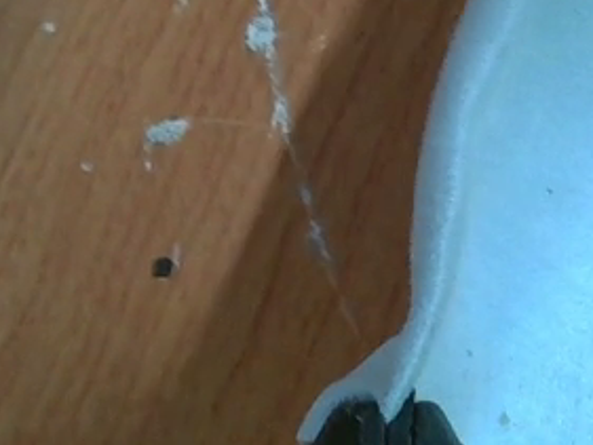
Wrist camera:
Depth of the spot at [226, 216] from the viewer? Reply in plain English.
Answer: 12.8 centimetres, roughly.
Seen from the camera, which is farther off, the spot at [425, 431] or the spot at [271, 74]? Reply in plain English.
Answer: The spot at [271, 74] is deeper.
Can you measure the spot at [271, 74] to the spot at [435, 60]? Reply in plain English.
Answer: About 2.6 centimetres, straight-line.
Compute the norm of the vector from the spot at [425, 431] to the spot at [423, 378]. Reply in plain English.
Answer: The distance is about 3.1 centimetres.
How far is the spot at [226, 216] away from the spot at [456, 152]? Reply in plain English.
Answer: Around 3.7 centimetres, point to point.
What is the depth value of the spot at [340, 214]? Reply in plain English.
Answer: The spot at [340, 214] sits about 12.8 centimetres away.
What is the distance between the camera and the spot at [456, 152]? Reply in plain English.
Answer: Its depth is about 11.4 centimetres.
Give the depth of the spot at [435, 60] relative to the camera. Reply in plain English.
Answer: Maybe 13.0 centimetres.
